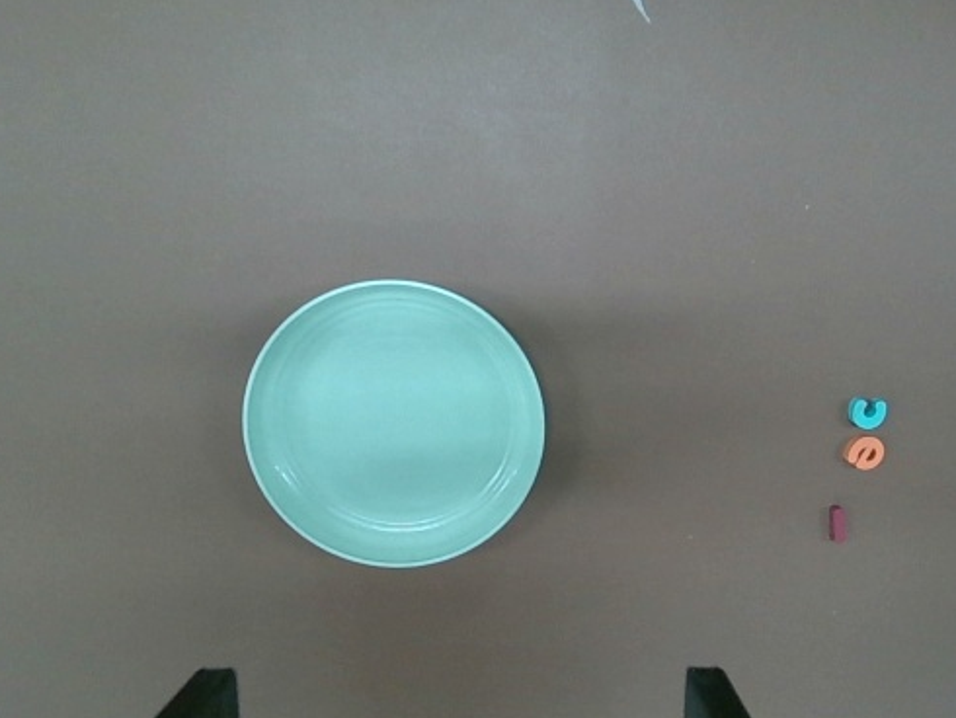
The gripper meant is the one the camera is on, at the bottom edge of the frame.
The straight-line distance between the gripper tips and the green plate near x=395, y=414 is 36cm.
